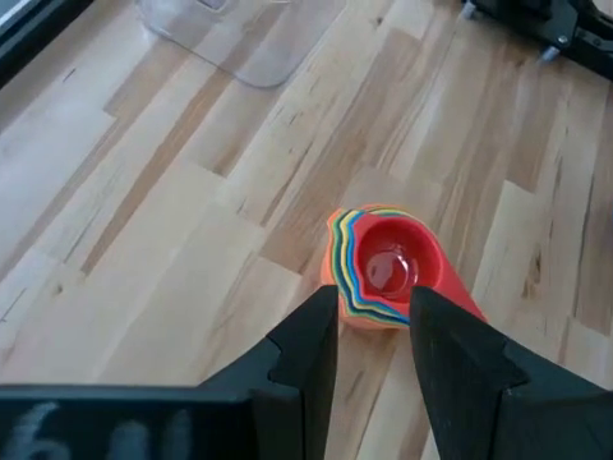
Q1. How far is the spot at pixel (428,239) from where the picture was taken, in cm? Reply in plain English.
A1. Roughly 27.1 centimeters.

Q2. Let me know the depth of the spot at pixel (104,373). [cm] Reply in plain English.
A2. 28.1 centimeters.

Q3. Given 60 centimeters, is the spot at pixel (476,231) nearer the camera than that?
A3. yes

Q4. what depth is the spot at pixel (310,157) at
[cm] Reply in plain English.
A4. 36.3 centimeters from the camera.

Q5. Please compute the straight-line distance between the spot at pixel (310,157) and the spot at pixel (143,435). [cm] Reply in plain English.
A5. roughly 33.6 centimeters

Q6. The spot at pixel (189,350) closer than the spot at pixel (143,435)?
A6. no

